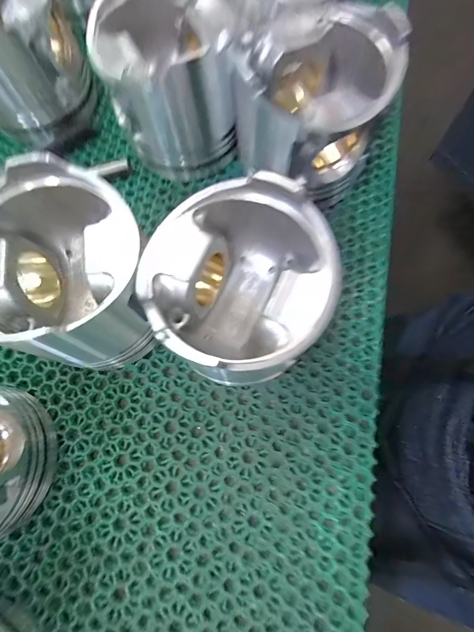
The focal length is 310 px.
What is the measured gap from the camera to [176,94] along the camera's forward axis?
0.252 m

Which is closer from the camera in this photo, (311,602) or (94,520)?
(311,602)

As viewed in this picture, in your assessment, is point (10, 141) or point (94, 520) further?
point (10, 141)

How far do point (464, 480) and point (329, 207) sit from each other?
26.9 cm

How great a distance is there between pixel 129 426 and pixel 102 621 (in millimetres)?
125

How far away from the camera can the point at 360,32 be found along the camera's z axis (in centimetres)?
23.8

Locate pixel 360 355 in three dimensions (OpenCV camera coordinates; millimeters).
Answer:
(100, 33, 248)

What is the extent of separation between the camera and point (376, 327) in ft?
0.830

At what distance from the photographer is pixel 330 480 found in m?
0.220

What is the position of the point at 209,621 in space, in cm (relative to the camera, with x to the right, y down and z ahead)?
(-1.8, 20.3, 19.5)

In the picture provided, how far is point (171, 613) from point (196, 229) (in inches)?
9.87

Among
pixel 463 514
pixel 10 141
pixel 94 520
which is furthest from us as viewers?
pixel 10 141

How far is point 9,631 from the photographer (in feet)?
0.606

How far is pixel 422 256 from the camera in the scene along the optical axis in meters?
1.038

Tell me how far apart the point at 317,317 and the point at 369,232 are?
0.153 m

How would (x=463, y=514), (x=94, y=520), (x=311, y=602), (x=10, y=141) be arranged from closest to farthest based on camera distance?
(x=311, y=602)
(x=94, y=520)
(x=463, y=514)
(x=10, y=141)

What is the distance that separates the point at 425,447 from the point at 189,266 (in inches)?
11.71

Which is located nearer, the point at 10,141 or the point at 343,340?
the point at 343,340

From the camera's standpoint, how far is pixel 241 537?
0.211 metres

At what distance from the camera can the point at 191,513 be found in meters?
0.217

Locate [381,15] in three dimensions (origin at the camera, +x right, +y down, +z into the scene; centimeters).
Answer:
(9.7, -20.0, 22.2)

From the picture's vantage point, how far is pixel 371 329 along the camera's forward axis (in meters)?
0.253

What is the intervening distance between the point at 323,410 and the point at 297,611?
0.132 metres
